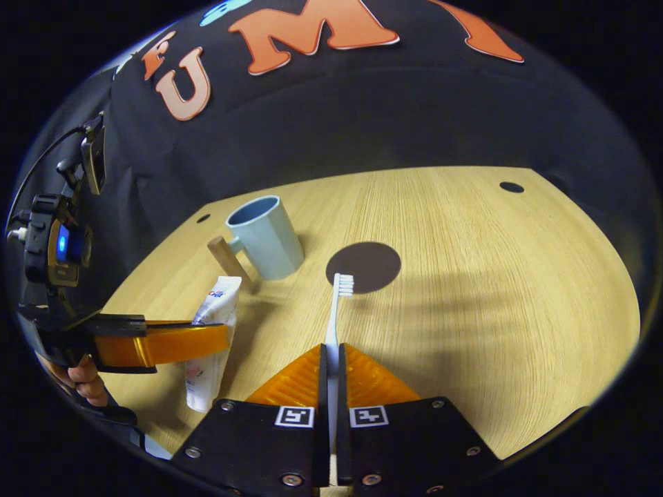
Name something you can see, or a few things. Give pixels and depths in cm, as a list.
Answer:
- coaster (363, 266): 29.9 cm
- toothbrush (333, 331): 15.1 cm
- cup (266, 236): 26.4 cm
- toothpaste (205, 380): 15.1 cm

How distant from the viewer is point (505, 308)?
0.18 m

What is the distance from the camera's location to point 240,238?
0.862 ft

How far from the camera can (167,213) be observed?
82.9 centimetres

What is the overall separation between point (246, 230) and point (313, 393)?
0.718ft

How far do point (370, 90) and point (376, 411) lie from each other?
55.8 cm

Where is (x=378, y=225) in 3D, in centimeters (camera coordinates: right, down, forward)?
(7.9, -4.4, 36.4)

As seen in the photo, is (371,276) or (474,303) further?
(371,276)

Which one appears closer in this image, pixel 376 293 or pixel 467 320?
pixel 467 320

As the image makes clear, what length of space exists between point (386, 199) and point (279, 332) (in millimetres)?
337

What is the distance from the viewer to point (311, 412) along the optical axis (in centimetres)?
6.2

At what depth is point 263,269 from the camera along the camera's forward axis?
299 mm

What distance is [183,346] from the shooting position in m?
0.13

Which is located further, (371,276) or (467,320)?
(371,276)

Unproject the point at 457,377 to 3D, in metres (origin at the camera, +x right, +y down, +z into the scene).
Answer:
(0.114, 0.129, 0.142)

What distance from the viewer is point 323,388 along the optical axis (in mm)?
88

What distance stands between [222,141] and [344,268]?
0.61 m

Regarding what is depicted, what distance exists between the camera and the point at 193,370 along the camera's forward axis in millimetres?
149
